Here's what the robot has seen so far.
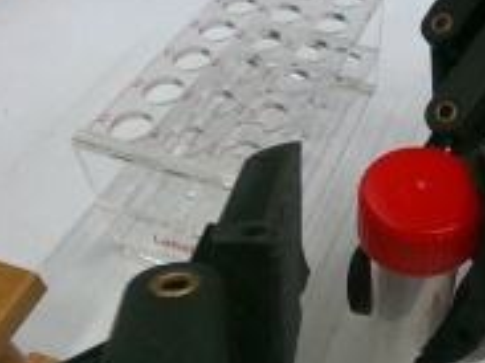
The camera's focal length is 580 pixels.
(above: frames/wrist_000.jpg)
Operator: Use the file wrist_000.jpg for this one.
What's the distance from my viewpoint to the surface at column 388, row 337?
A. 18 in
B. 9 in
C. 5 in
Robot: C
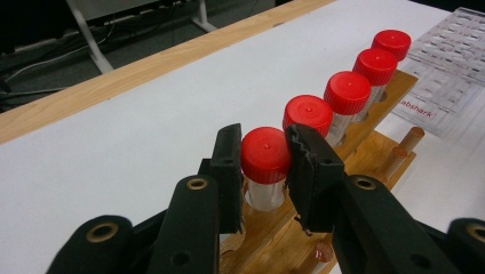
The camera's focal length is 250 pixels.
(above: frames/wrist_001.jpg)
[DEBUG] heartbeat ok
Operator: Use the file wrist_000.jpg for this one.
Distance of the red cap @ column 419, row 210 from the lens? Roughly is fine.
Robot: 3 in
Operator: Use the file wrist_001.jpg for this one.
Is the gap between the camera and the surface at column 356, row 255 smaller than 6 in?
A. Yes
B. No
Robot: A
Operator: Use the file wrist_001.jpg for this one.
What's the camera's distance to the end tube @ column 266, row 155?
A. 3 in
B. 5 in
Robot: A
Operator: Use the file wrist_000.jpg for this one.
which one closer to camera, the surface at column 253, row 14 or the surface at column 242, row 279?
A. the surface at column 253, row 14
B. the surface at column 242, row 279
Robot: B
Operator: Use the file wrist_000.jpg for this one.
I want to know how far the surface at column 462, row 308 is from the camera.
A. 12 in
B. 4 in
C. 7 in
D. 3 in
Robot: B
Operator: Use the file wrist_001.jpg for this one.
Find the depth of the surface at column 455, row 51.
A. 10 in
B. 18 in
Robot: A
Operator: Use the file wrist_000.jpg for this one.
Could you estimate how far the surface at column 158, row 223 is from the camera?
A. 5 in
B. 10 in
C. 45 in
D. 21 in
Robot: B
